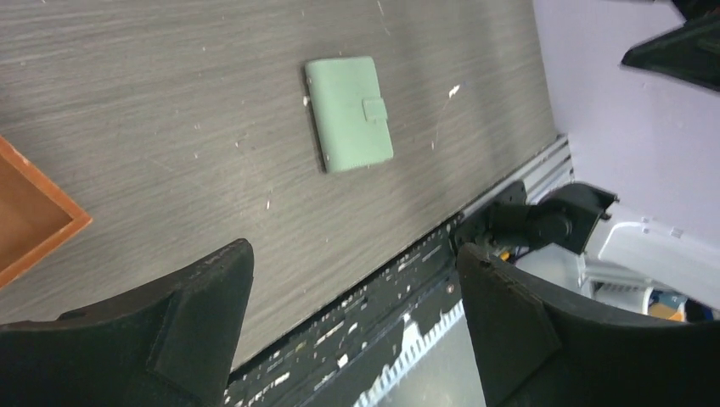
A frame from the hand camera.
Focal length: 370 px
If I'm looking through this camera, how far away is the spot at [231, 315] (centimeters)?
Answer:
12.3 cm
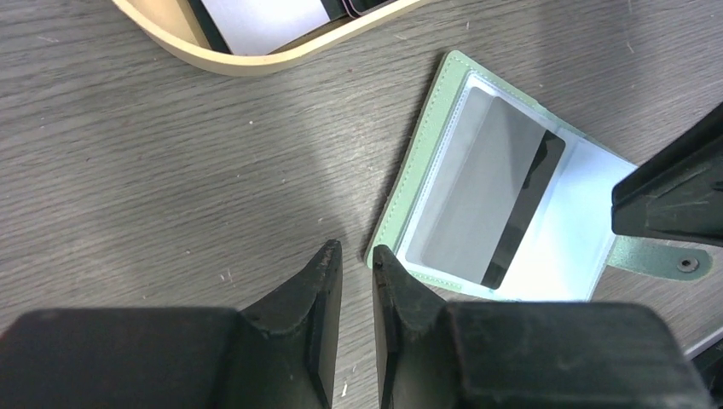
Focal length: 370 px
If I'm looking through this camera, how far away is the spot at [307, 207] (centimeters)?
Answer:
15.7 cm
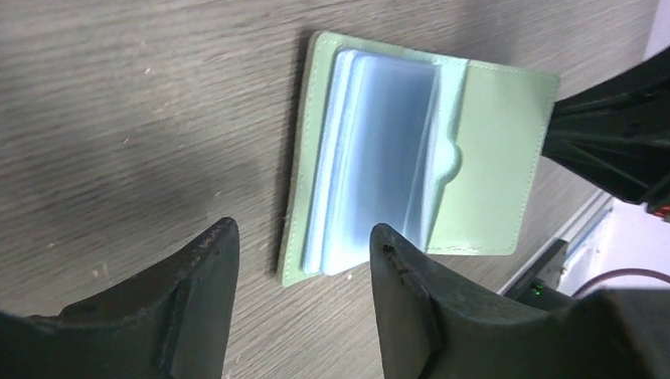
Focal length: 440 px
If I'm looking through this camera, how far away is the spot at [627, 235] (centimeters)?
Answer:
66.0 cm
